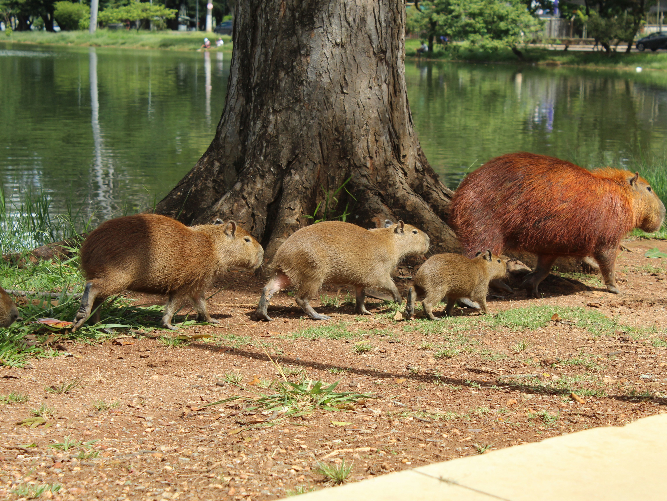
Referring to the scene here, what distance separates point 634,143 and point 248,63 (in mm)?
12161

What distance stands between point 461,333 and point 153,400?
2104mm

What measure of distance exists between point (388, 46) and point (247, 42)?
128 centimetres

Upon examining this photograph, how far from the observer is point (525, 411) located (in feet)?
10.6

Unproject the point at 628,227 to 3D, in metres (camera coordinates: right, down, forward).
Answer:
(2.60, -0.21, 6.19)

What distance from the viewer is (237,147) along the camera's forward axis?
657cm

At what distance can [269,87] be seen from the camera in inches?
244

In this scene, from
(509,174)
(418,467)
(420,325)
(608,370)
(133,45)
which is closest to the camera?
(418,467)

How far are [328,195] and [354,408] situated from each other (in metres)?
3.21

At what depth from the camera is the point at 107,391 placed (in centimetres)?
358

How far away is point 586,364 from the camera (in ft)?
12.9

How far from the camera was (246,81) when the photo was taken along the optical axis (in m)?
6.45

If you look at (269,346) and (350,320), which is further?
(350,320)

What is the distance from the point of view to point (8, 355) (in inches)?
156

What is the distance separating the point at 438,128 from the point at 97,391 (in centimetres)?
1532

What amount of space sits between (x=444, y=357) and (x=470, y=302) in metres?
1.49

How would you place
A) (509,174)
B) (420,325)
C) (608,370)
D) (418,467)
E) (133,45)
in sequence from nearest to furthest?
(418,467)
(608,370)
(420,325)
(509,174)
(133,45)

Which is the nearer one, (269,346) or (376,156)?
(269,346)

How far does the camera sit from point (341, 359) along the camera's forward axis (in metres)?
4.10

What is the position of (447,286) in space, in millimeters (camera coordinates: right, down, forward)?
(833, 263, 5109)

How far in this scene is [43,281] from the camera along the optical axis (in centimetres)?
560

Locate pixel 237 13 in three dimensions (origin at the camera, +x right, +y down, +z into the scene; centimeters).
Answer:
(-90, -222, 654)

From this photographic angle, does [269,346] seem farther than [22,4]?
No
